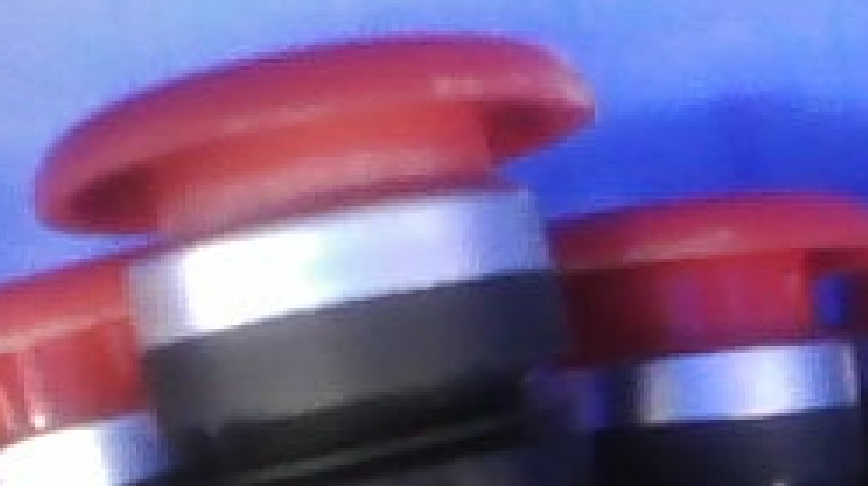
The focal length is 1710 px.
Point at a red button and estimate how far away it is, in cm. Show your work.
Position in the image: (239, 145)
Edge pixels: (37, 189), (575, 77)
Apparent span = √((575 − 37)² + (189 − 77)²) = 550 px
True span ≈ 3.6 cm
Distance = focal length × true span / apparent span = 1710 × 3.6 / 550 = 11.2 cm
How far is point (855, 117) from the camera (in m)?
0.19
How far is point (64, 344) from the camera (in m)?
0.13
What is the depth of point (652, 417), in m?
0.14
